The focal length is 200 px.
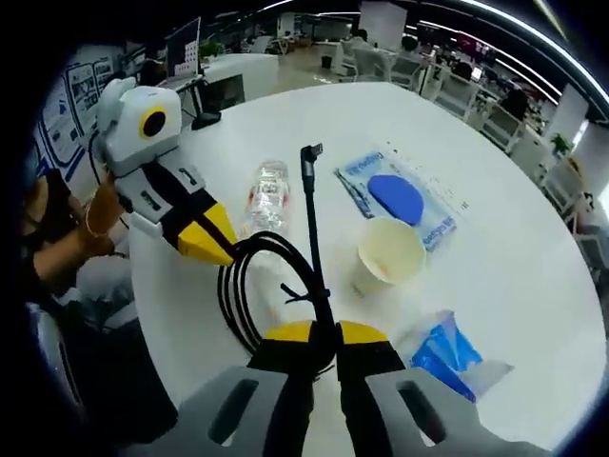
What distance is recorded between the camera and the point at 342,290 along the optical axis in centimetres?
24.6

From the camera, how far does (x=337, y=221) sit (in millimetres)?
303

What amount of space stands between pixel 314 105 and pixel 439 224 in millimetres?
513

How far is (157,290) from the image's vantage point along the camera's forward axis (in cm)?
21.7

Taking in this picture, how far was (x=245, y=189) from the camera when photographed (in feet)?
1.08

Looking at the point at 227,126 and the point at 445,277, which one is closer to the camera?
the point at 445,277

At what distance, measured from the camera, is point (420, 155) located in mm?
426

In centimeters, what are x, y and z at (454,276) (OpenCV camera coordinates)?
(19.9, 6.9, 26.0)

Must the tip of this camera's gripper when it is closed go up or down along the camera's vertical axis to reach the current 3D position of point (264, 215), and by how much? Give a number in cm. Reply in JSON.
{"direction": "up", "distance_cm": 7.5}

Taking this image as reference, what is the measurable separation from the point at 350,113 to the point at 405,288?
509 millimetres

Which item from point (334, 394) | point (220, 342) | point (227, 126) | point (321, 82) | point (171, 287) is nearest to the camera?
point (334, 394)

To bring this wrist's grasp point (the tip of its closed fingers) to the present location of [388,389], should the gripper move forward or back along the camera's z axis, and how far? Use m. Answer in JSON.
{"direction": "back", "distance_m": 0.080}

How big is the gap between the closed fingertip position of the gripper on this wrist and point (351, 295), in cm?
12.0

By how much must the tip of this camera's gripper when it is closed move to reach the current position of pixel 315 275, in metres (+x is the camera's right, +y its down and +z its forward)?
(-0.018, -0.025, 0.009)

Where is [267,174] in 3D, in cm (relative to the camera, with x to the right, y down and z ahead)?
(-8.1, -8.2, 27.4)

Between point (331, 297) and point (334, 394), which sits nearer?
point (334, 394)

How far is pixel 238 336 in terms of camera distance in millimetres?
197

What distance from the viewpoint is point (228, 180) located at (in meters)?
0.34

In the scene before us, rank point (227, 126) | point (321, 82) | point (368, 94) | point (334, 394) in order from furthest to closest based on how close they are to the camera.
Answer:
1. point (321, 82)
2. point (368, 94)
3. point (227, 126)
4. point (334, 394)

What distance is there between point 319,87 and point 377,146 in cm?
48.3

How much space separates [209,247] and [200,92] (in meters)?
0.91

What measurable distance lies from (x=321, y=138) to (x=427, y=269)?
1.160 feet

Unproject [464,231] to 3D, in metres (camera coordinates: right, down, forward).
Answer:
(0.258, 0.000, 0.309)

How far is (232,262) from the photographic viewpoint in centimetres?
15.2

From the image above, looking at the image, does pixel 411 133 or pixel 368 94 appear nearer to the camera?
pixel 411 133

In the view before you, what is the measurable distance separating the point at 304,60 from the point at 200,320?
5825 mm

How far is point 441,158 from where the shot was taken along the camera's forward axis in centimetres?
43.4
